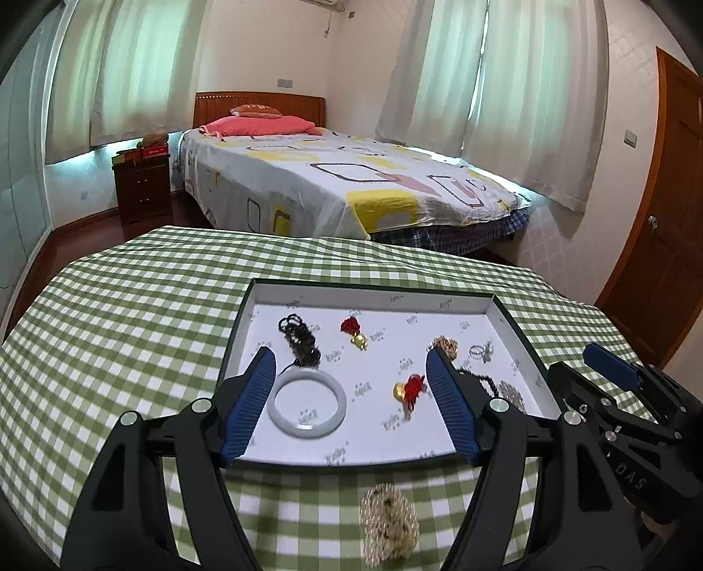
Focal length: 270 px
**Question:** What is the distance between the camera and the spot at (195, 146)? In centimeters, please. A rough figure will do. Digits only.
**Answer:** 132

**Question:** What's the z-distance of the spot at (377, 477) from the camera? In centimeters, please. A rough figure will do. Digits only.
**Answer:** 17

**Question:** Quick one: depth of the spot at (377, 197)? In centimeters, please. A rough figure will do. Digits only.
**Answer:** 56

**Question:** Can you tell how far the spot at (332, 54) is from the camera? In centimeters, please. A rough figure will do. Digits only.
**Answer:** 214

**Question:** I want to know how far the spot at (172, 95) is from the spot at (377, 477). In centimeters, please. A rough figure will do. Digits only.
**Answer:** 249

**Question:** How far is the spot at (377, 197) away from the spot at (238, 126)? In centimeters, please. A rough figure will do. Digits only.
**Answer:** 168

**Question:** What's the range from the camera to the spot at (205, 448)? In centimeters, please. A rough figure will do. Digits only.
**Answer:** 6

